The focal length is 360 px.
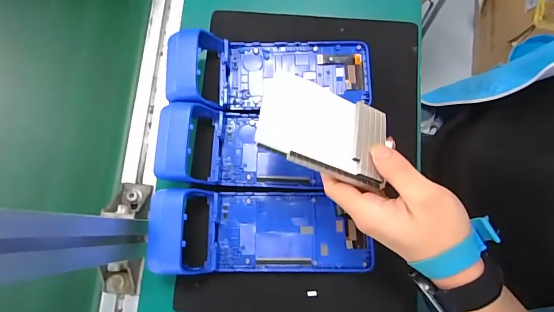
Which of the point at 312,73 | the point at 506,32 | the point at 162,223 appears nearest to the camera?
the point at 162,223

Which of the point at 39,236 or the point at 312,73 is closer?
the point at 39,236

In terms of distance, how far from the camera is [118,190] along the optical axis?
402 millimetres

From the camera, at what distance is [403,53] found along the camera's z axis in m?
0.563

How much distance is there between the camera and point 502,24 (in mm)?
1121

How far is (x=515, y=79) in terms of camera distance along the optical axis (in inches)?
14.83

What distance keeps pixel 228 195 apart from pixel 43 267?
187mm

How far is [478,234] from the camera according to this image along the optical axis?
29.7 cm

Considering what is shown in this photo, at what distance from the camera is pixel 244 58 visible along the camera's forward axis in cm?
42.6

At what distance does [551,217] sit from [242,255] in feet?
0.881

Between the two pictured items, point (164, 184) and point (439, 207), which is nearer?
point (439, 207)

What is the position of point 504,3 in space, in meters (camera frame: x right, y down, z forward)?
(0.685, -0.459, 1.098)

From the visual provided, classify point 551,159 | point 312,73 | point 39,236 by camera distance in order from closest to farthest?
point 39,236
point 551,159
point 312,73

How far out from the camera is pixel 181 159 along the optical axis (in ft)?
1.199

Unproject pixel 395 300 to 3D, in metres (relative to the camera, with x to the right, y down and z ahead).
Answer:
(0.121, 0.147, 0.370)

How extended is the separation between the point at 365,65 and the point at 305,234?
0.207 meters

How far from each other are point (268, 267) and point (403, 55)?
38.7 cm

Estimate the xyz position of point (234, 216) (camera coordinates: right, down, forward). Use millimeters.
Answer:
(-46, 65, 391)

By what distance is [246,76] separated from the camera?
42.3cm

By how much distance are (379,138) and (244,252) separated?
17.9 centimetres

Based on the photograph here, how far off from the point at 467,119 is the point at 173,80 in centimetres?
36.4

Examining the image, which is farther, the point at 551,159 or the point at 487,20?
the point at 487,20

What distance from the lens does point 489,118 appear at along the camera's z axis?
0.425 m
